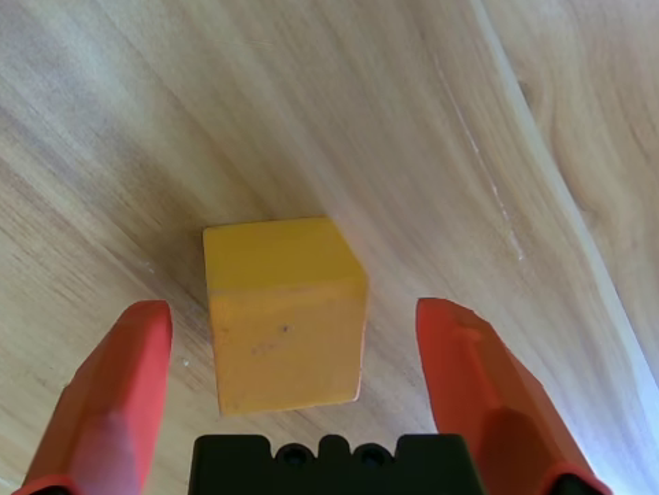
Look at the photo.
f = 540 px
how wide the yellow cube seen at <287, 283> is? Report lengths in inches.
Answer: 1.5 in wide.
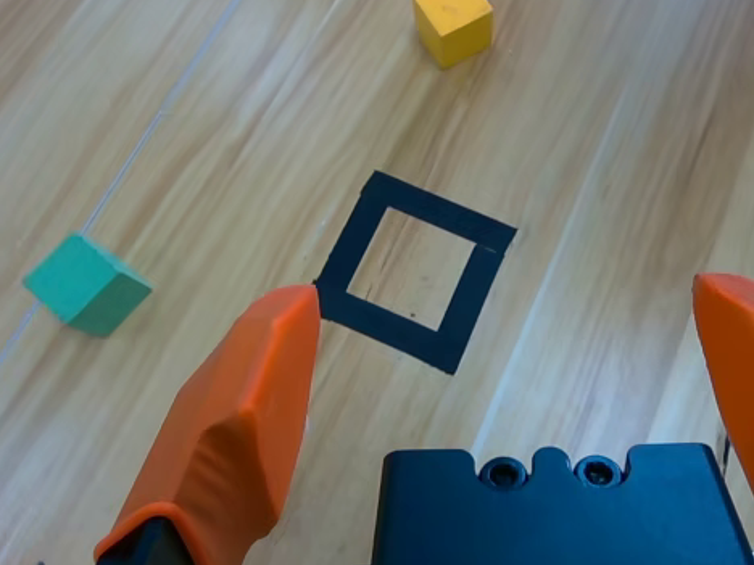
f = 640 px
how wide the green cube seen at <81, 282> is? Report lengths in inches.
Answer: 2.1 in wide.
